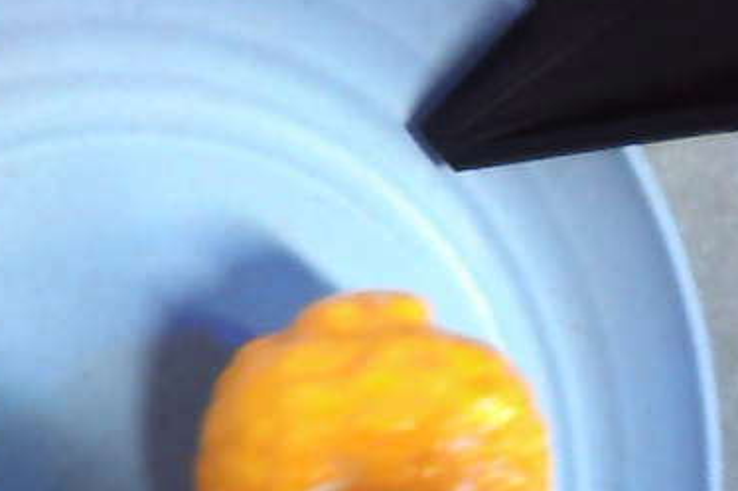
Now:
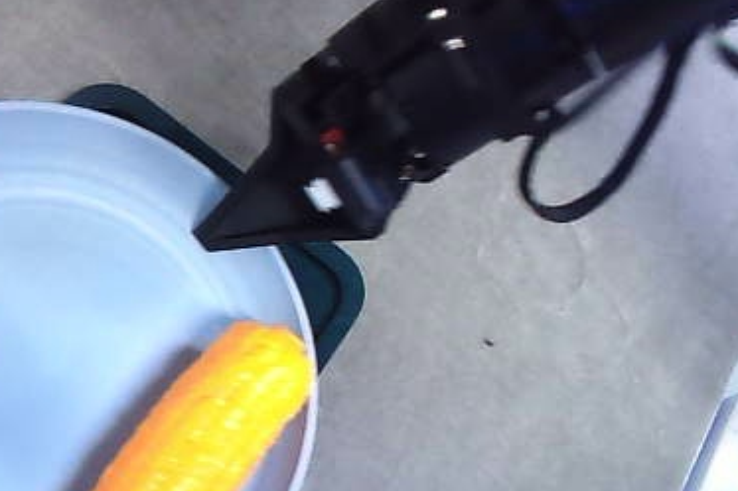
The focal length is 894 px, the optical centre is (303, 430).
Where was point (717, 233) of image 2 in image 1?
out of view
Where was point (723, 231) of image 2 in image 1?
out of view
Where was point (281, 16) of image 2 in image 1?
out of view
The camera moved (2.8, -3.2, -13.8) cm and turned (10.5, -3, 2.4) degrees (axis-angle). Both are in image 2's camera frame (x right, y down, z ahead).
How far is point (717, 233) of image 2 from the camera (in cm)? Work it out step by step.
Match in image 1: out of view, so can't triangulate
Depth ≈ 52.0 cm
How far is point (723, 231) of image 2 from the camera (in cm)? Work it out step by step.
Match in image 1: out of view, so can't triangulate
Depth ≈ 52.2 cm
